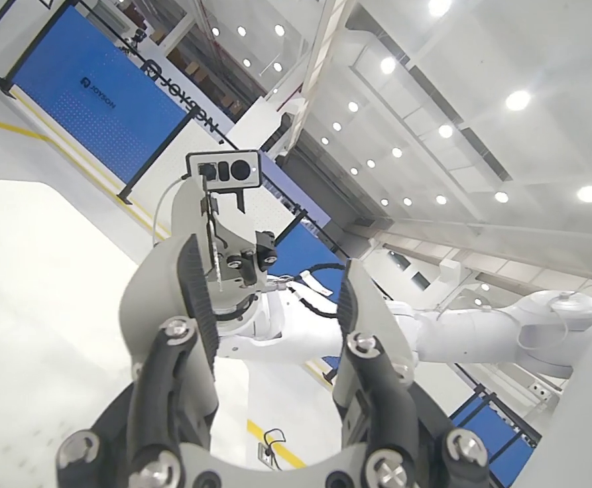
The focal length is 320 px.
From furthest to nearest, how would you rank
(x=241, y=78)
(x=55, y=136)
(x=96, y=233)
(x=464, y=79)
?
(x=241, y=78) → (x=464, y=79) → (x=55, y=136) → (x=96, y=233)

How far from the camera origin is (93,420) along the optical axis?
0.30 m

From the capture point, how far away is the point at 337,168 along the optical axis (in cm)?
646.4

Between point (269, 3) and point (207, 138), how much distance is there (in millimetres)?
2561

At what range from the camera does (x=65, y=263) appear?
47.0 cm

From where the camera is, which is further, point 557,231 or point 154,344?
point 557,231

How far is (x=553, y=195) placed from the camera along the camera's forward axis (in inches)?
153.55

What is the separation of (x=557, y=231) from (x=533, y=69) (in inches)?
92.79

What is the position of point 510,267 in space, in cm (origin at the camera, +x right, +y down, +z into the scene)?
(342.9, 37.6, 510.4)

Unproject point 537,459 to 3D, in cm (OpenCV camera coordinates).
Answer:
(28.7, 25.4, 34.9)

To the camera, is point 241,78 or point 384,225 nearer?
point 241,78

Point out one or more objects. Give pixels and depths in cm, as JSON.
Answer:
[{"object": "key", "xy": [212, 243], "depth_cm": 18.0}]

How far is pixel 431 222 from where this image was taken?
634.1cm

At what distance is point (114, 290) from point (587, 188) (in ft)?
15.22

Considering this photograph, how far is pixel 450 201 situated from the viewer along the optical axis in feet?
18.04

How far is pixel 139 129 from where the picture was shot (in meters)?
2.95

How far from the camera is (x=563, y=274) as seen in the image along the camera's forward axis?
14.910ft

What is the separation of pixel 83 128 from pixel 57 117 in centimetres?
24.8
